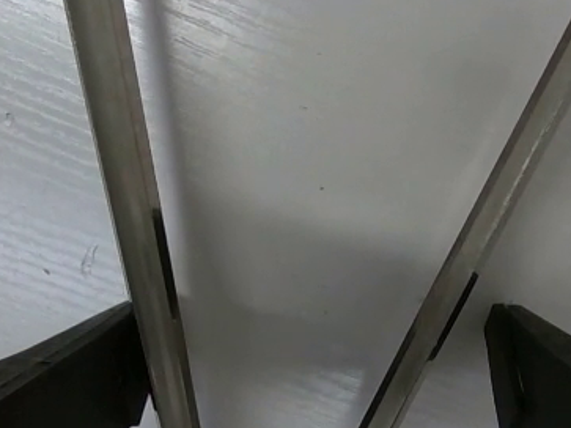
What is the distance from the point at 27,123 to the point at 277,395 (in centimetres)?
8.8

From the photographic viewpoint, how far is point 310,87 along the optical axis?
0.137 meters

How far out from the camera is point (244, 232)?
14.7cm

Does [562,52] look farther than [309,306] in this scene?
No

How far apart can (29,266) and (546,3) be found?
13.4cm

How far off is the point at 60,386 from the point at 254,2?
85mm

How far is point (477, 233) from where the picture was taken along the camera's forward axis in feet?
0.459

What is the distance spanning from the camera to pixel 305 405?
0.156 meters

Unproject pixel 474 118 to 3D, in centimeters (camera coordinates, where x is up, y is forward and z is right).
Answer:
(2.1, 13.4, 4.2)

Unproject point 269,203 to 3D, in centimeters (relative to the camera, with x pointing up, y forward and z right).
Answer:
(0.2, 14.5, -0.3)

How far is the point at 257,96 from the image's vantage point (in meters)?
0.139

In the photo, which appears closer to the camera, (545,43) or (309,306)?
(545,43)

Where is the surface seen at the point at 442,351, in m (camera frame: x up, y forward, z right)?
(-0.034, 0.148, 0.039)

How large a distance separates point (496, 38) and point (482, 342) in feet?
0.233

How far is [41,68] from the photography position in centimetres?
14.4

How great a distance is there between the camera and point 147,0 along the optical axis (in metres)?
0.137

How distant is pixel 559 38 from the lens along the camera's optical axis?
12.8 cm

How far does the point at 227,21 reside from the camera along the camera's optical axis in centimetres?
13.6

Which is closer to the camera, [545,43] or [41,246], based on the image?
[545,43]

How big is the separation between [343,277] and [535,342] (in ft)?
0.157
